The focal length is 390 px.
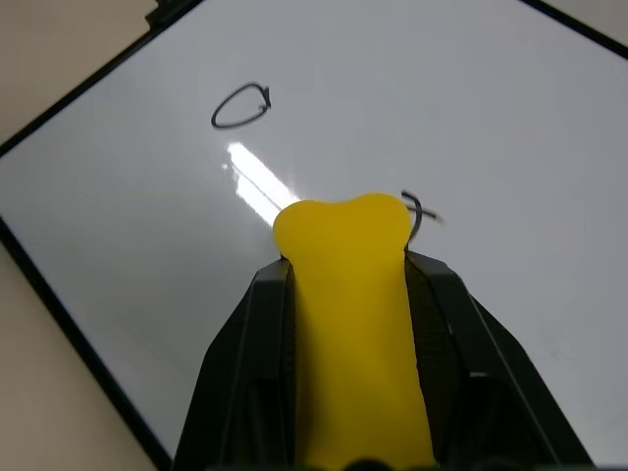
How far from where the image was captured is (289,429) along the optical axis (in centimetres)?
6.6

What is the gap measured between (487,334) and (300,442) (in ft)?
0.150

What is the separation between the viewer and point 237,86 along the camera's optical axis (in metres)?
0.168

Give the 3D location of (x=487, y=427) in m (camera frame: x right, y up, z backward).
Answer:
(0.029, -0.032, -0.063)

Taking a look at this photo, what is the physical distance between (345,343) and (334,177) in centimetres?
8.2

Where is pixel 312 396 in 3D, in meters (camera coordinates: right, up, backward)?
(0.001, -0.035, -0.084)

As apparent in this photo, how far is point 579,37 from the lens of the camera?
15.6 centimetres

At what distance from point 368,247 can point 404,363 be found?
0.029 metres

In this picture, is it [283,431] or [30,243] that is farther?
[30,243]

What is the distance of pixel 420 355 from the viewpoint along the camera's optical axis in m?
0.082

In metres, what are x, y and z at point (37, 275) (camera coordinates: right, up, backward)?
(-0.108, -0.016, -0.152)

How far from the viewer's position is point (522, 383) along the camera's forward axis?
61 millimetres

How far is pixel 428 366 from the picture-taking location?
0.251 ft

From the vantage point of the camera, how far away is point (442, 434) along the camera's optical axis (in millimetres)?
67

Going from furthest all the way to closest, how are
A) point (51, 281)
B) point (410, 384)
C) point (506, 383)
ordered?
point (51, 281) > point (410, 384) > point (506, 383)

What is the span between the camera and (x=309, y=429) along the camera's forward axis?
0.083m

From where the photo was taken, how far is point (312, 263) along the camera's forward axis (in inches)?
3.81

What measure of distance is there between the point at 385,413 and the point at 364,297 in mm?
25

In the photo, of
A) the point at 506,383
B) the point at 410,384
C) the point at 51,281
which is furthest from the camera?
the point at 51,281

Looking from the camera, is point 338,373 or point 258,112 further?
point 258,112

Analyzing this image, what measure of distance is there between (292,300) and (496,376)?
4.4 centimetres

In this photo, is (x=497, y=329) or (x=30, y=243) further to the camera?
(x=30, y=243)
